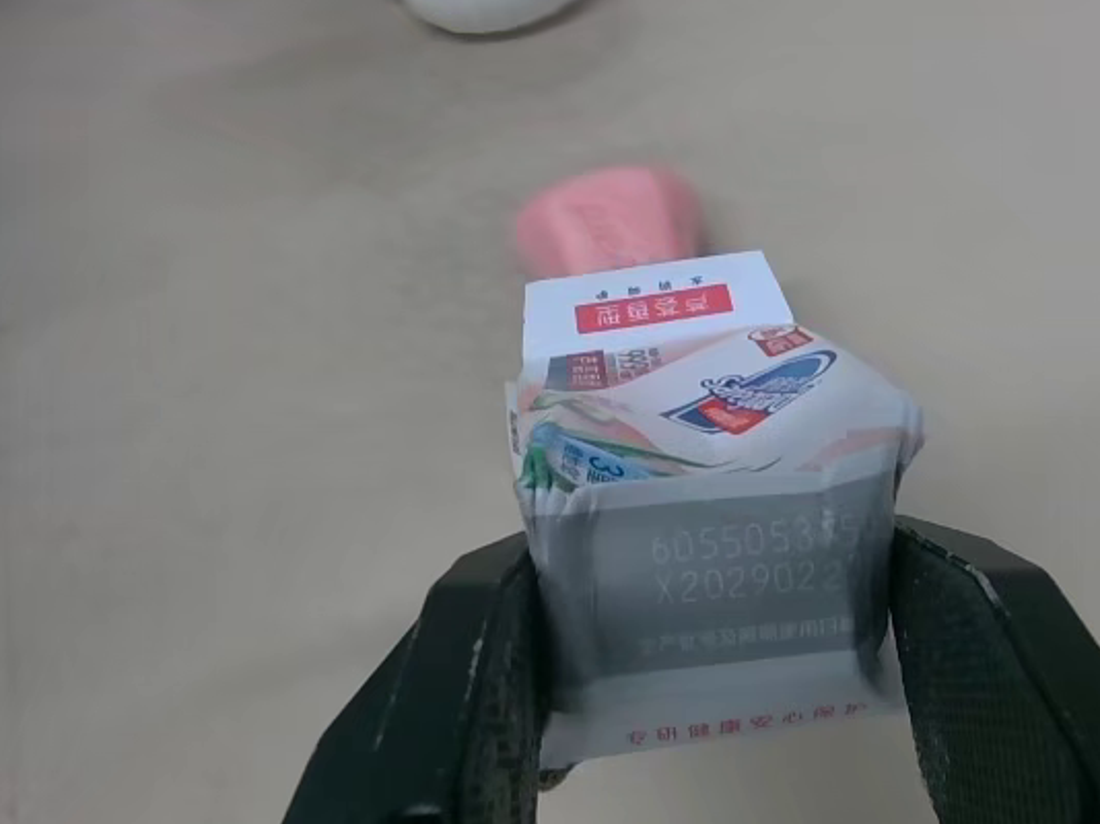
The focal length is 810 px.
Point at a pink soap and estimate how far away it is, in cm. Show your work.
Position in the image: (623, 215)
Endpoints: (515, 233), (697, 205)
Span in the image = √((697 - 515)² + (233 - 205)²) = 184 px
Actual span ≈ 4.3 cm
Depth = focal length × actual span / span in the image = 810 × 4.3 / 184 = 18.9 cm
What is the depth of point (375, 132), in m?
0.234
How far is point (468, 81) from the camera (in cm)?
24.0
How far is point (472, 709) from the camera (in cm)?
6.4
